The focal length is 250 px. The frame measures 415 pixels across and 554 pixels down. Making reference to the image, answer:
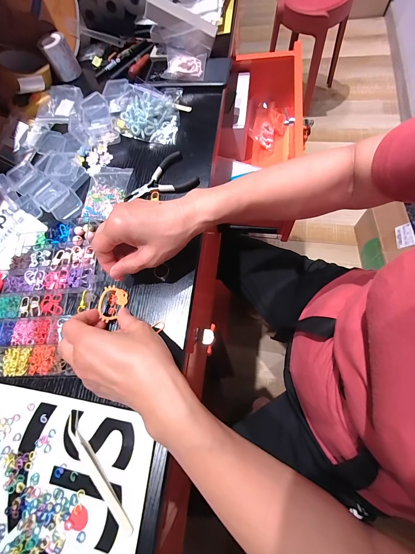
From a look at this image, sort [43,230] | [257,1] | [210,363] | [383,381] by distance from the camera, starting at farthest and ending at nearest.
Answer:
[257,1] > [210,363] > [43,230] > [383,381]

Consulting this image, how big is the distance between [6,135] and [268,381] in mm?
1019

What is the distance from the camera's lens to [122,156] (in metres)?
0.405

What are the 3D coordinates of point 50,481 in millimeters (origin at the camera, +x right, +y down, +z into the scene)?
(-166, 211, 274)

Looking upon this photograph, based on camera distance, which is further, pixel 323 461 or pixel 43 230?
pixel 323 461

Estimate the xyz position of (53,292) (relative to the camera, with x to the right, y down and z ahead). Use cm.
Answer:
(-21.1, 1.9, 33.3)

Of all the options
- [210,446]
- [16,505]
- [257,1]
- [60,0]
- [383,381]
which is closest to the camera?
[210,446]

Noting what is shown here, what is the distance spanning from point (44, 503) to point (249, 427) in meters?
0.389

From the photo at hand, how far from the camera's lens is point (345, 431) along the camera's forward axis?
357mm

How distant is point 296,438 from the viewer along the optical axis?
47.2cm

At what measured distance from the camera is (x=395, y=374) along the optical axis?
22.8 cm

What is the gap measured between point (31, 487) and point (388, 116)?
67.58 inches

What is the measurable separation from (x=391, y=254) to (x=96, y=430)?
37.50 inches

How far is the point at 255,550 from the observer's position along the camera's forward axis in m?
0.203

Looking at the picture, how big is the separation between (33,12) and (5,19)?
0.164ft

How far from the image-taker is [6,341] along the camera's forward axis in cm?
31.9

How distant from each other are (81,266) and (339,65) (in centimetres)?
171.8

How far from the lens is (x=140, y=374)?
0.224m

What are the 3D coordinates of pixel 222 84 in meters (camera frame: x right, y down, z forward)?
(0.026, -0.341, 0.413)

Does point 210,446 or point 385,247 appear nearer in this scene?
point 210,446

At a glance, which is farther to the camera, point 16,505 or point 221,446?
point 16,505

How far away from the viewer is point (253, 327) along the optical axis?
102.6cm

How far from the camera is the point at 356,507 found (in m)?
0.422
